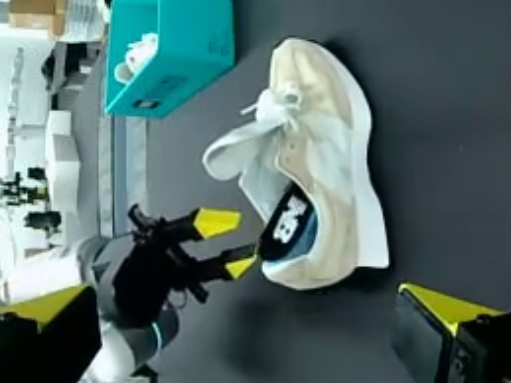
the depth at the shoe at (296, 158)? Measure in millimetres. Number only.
386

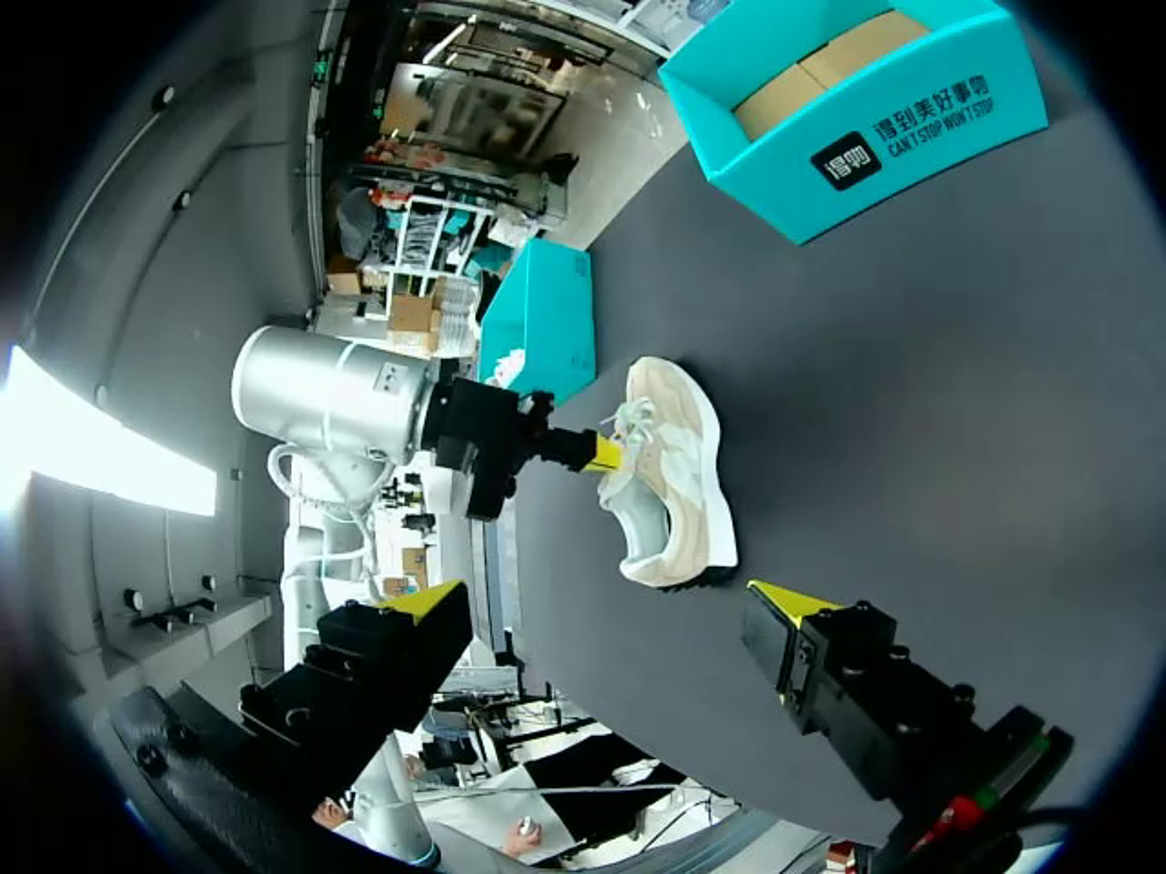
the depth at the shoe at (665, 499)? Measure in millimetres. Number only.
382

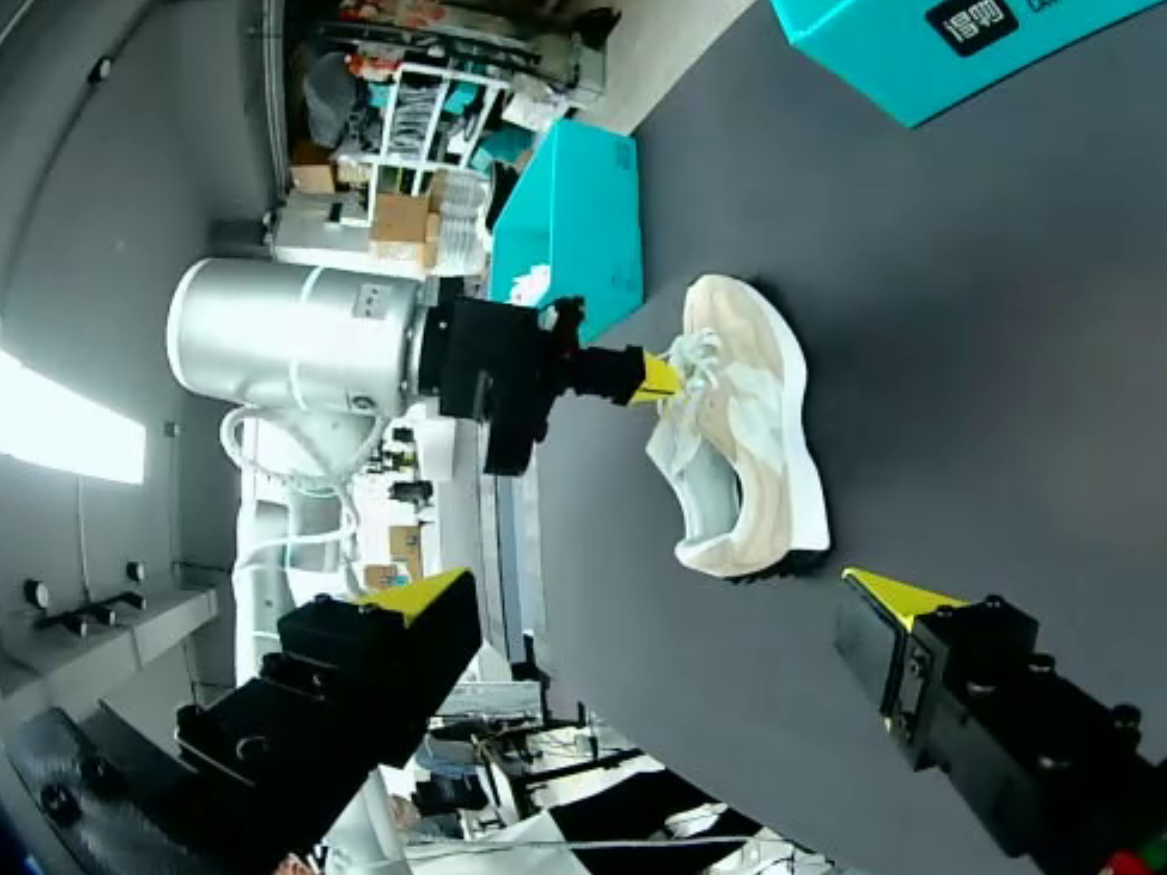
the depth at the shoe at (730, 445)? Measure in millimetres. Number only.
390

